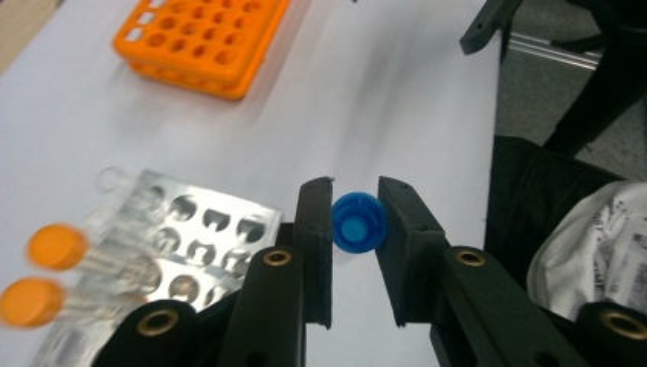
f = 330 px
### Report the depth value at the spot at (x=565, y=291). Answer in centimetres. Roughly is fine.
34 cm

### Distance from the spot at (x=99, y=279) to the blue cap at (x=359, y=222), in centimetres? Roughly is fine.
16 cm

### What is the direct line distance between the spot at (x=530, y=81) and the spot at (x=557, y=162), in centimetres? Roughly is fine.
93 cm

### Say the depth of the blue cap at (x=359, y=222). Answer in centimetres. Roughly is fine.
9 cm

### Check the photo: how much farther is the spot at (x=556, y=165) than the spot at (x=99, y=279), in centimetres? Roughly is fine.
26 cm

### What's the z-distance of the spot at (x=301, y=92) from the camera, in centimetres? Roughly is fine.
34 cm

